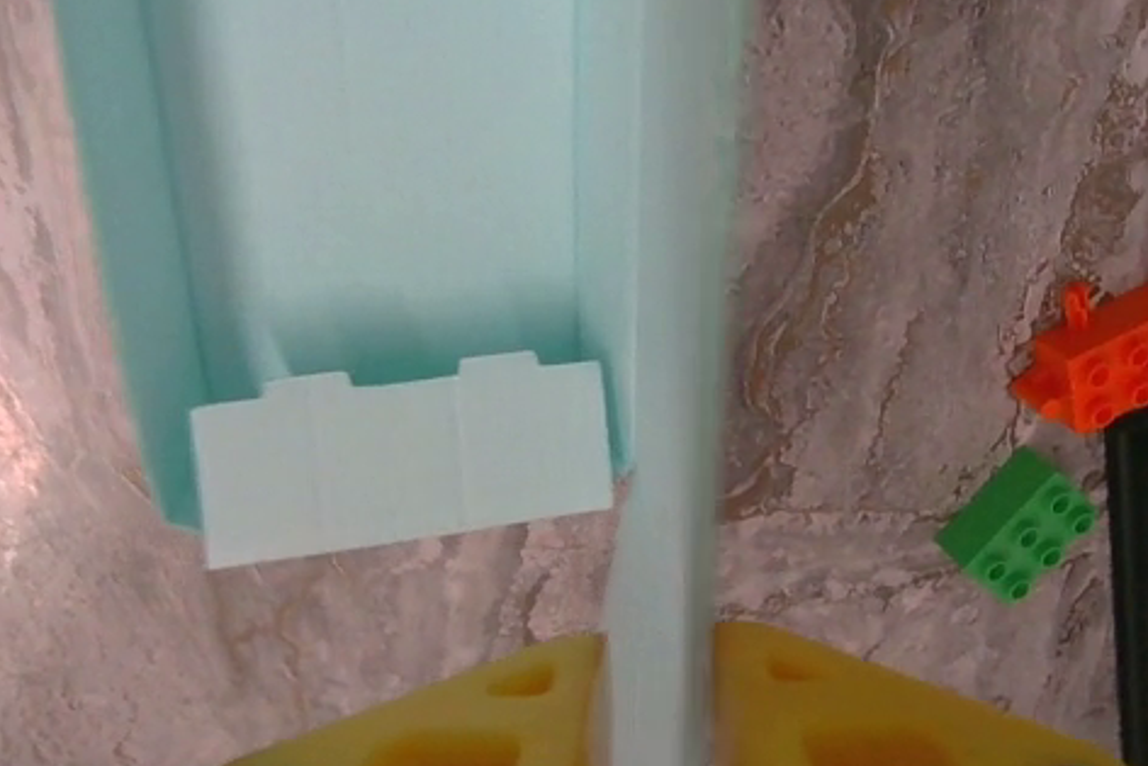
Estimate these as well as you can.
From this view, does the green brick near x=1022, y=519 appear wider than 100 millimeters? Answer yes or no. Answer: no
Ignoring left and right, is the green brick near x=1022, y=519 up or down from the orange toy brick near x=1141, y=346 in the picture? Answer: down
